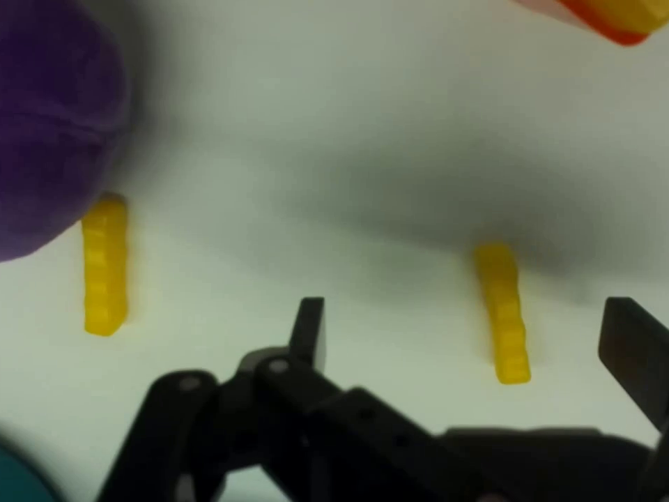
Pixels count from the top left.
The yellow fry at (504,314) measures 1.1 cm across.
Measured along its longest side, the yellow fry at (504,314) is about 5.2 cm.
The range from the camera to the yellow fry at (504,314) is 17.4 cm.
